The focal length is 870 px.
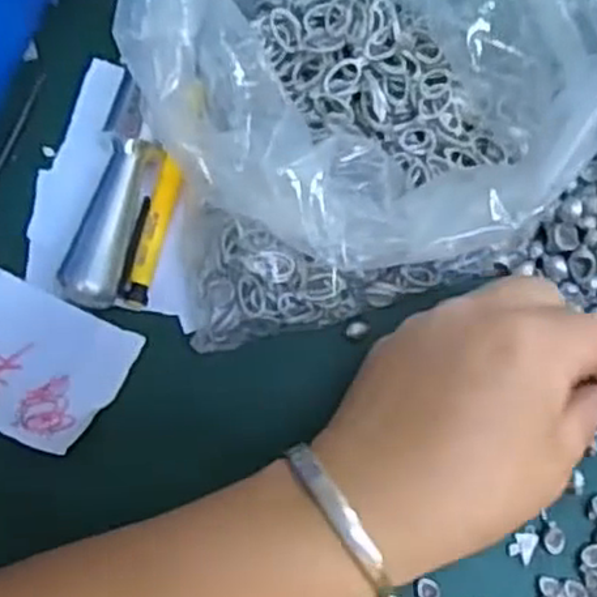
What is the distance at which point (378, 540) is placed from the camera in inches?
9.65

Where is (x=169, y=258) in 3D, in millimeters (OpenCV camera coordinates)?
(-49, -15, 334)

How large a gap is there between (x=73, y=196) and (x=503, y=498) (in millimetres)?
198

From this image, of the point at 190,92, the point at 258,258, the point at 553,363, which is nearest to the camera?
the point at 553,363

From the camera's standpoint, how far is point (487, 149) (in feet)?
1.093

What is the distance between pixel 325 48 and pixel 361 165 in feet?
0.142

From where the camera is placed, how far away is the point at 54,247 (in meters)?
0.337

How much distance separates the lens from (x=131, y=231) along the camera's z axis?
0.329 metres

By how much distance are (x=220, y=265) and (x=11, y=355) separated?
8.5cm

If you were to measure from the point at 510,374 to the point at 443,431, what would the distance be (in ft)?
0.082

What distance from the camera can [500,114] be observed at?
0.341 meters

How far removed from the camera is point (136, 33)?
275 mm

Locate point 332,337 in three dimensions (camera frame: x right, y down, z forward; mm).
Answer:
(13, 15, 331)

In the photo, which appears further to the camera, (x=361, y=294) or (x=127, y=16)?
(x=361, y=294)

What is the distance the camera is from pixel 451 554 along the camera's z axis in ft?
0.822

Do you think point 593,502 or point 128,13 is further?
point 593,502

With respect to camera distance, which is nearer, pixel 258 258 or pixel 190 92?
pixel 190 92

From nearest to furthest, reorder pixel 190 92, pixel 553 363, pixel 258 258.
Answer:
pixel 553 363 < pixel 190 92 < pixel 258 258

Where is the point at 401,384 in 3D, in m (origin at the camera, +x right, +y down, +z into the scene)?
(0.031, 0.026, 0.265)

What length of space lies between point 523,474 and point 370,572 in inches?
2.10

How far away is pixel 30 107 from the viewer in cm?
34.4

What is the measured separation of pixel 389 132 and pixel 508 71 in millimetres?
58

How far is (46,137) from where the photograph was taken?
0.344m
